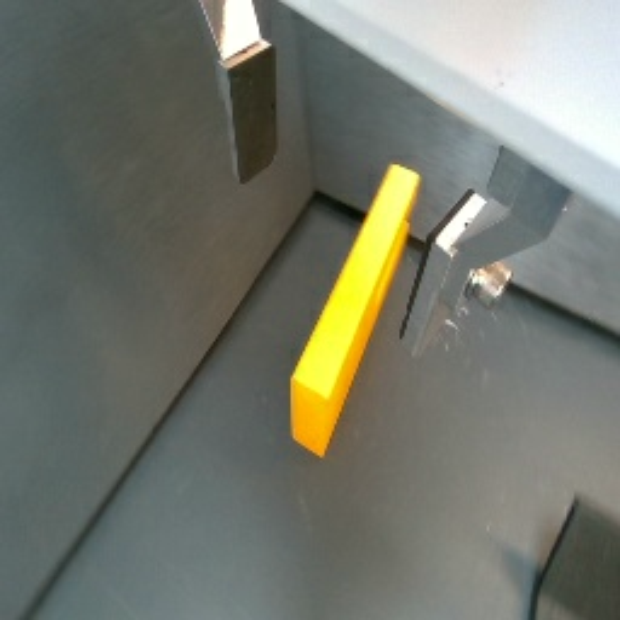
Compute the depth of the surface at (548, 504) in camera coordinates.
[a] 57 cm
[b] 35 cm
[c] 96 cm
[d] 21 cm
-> [d]
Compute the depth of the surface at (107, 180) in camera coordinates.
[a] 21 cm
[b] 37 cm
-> [a]
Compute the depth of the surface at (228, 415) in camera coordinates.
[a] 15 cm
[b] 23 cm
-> [b]
